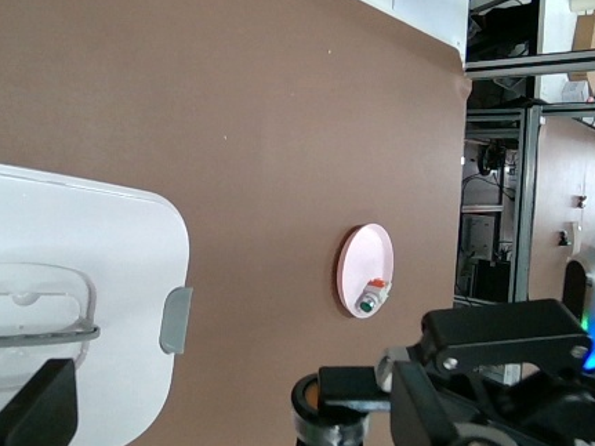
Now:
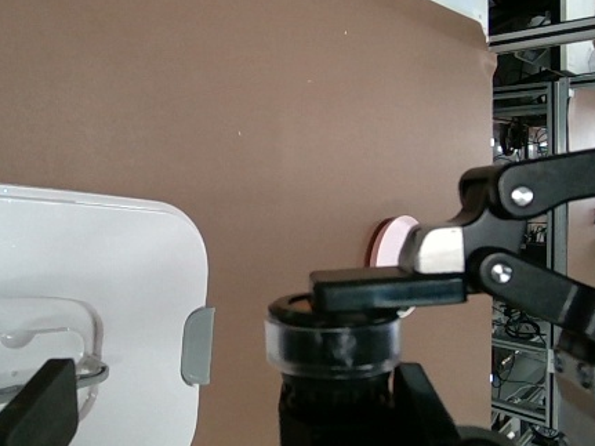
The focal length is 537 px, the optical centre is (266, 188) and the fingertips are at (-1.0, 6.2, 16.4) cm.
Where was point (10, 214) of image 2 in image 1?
[22, 193]
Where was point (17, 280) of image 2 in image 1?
[28, 249]
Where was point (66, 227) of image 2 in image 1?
[69, 207]
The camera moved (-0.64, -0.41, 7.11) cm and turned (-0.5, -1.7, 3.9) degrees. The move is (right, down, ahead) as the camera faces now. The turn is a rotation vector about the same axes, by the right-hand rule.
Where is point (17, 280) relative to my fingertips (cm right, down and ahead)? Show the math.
Same point in image 1: (28, 249)
Lens distortion: small
Without the rotation = (28, 249) rotated by (0.5, 1.7, -3.9) degrees = (52, 259)
Shift in x = 52 - 17 = 35 px
Pixels from centre = 52 - 266 = -214 px
Depth = (focal length * move right - pixels from centre * move ahead) / shift = (537 * (-0.64) - (-214) * 7.11) / 35 = (-343.68 - (-1521.54)) / 35 = 1177.86 / 35 = 33.7 cm
Right of the camera ~ -15.8 cm
Down from the camera ~ 5.9 cm
From the fingertips = (right, down, depth) - fingertips = (-15.8, 5.9, 33.7) - (-1.0, 6.2, 16.4) = (-14.8, -0.3, 17.3) cm
If I closed now, would that point be between the fingertips? no
